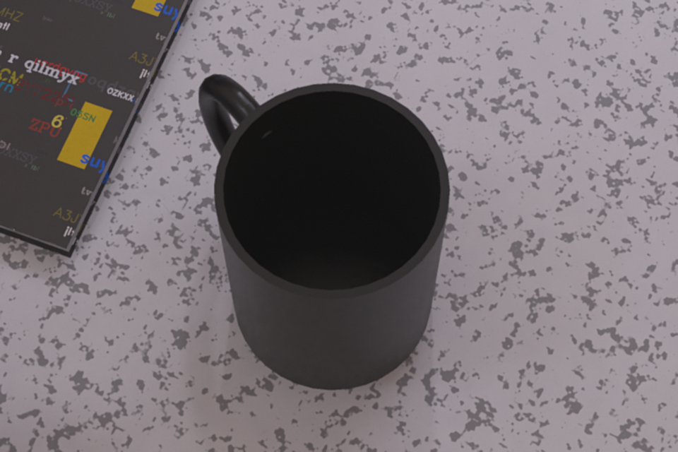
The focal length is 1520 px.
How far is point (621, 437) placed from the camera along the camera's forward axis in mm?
567

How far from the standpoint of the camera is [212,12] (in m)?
0.636

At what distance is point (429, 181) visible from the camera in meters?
0.519

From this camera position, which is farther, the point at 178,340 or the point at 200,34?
the point at 200,34

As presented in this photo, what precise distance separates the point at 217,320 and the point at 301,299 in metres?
0.108

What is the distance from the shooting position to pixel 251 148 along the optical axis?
0.517 metres

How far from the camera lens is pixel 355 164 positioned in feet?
1.834

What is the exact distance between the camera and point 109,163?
60.7 centimetres

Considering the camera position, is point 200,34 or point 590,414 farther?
point 200,34

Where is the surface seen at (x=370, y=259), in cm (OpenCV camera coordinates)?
(1.2, 1.3, 58.9)

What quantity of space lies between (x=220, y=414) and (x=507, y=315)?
116 millimetres

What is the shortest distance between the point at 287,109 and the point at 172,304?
0.112 metres

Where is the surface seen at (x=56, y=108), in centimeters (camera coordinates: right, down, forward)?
(-11.2, -4.7, 60.6)

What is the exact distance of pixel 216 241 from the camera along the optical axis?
596 millimetres

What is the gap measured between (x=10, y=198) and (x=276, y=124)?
0.432 feet

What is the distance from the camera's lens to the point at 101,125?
23.76 inches

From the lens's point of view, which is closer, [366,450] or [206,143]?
[366,450]
